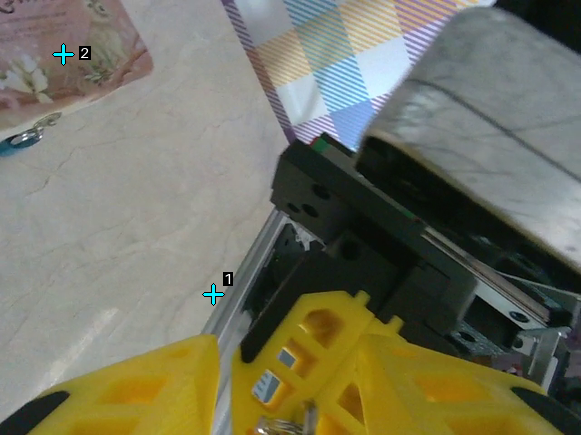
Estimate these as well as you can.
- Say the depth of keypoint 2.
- Around 0.256m.
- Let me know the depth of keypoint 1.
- Around 0.466m.
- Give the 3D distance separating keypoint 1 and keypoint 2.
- Around 0.311m.
